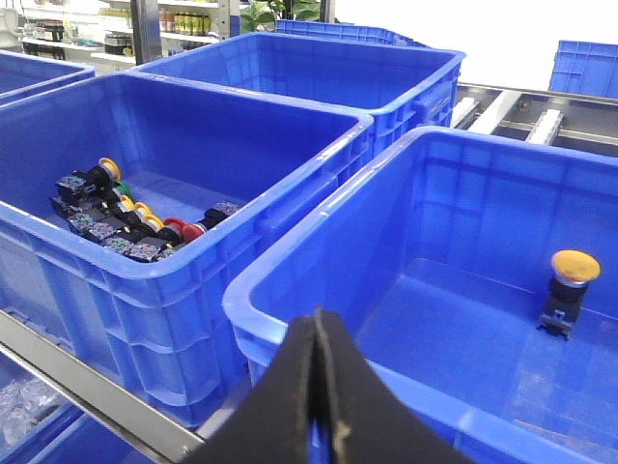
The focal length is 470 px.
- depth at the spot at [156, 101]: 68 cm.
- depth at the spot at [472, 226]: 50 cm.
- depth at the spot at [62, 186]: 63 cm.
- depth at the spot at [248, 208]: 36 cm.
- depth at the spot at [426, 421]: 21 cm.
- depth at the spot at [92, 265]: 33 cm.
